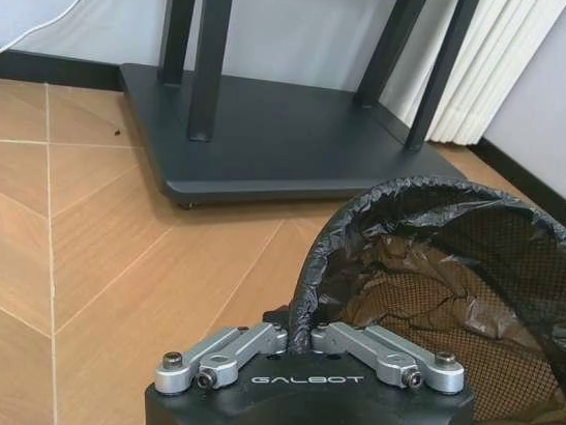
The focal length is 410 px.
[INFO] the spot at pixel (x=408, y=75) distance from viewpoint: 107.4 centimetres
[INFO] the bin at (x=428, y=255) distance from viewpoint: 25.5 centimetres
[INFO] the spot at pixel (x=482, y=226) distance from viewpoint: 24.3 centimetres
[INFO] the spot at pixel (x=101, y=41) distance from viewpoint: 84.7 centimetres
